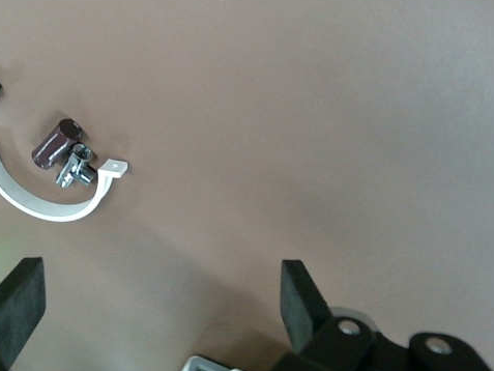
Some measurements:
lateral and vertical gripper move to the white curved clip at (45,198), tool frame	Left 17 centimeters; down 6 centimeters.
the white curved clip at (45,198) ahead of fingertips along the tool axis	34 centimeters.
